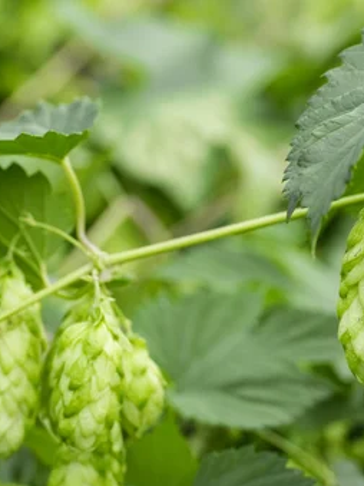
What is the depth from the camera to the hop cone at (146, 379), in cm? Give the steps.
Edges: (143, 339), (137, 438)
True size across the line of sight ≈ 2.1 cm
Apparent size = sqrt((143 - 137)^2 + (438 - 339)^2) = 99 px
Focal length ≈ 3410 px
Depth = focal length * true size / apparent size = 3410 * 2.1 / 99 = 72.3 cm
